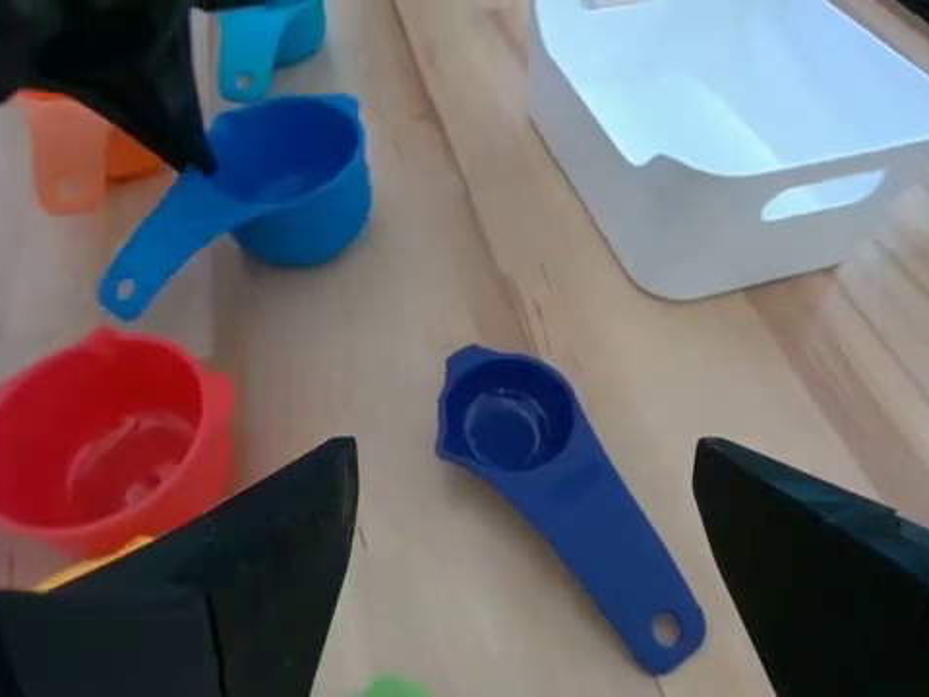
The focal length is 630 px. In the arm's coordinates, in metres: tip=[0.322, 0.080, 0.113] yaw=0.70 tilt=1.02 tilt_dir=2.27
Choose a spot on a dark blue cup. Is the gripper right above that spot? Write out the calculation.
Dark blue cup: at (539, 455)
Going straight down, the gripper lands at: (512, 642)
Offset right in the image ≈ 0.012 m
Offset up in the image ≈ 0.066 m
Image right, in the arm's axes = (cos(yaw), sin(yaw)) = (cos(0.70), sin(0.70)) = (0.765, 0.644)
Image up, in the arm's axes = (-sin(yaw), cos(yaw)) = (-0.644, 0.765)
Move = offset right × image right + offset up × image up = 0.012 × (0.765, 0.644) + 0.066 × (-0.644, 0.765) = (-0.033, 0.058) m
New position = tip + move = (0.322, 0.080) + (-0.033, 0.058) = (0.289, 0.138) m
Distance to move = √((-0.033)² + 0.058²) = 0.067 m
Lined up (within 0.02 m)? 0.067 ≥ 0.02, so no
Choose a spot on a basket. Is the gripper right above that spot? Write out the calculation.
Basket: at (734, 155)
Going straight down, the gripper lands at: (512, 642)
Offset right in the image ≈ 0.143 m
Offset up in the image ≈ 0.271 m
Image right, in the arm's axes = (cos(yaw), sin(yaw)) = (cos(0.70), sin(0.70)) = (0.765, 0.644)
Image up, in the arm's axes = (-sin(yaw), cos(yaw)) = (-0.644, 0.765)
Move = offset right × image right + offset up × image up = 0.143 × (0.765, 0.644) + 0.271 × (-0.644, 0.765) = (-0.065, 0.299) m
New position = tip + move = (0.322, 0.080) + (-0.065, 0.299) = (0.257, 0.379) m
Distance to move = √((-0.065)² + 0.299²) = 0.306 m
Lined up (within 0.02 m)? 0.306 ≥ 0.02, so no
